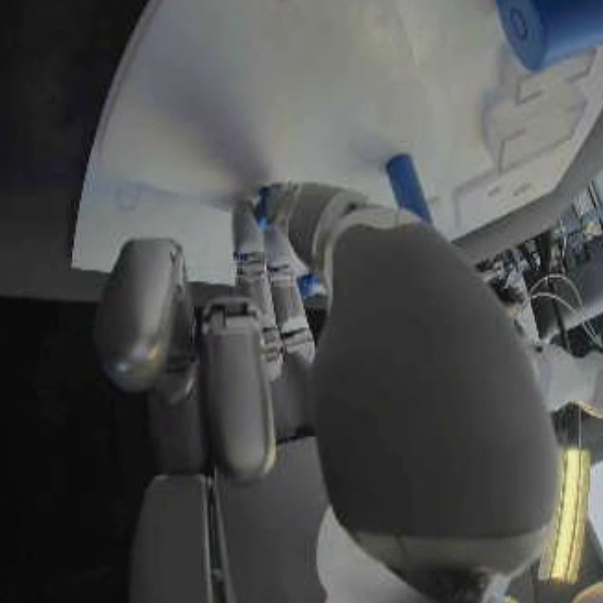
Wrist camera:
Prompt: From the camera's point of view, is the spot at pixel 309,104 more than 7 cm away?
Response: yes

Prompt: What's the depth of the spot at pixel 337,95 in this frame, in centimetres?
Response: about 8.7 cm

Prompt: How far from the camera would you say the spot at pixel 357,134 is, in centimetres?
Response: about 10.8 cm

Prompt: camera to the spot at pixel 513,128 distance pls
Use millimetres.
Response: about 96 mm

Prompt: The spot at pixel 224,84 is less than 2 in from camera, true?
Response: no

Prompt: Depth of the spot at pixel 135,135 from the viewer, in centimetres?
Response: about 7.4 cm

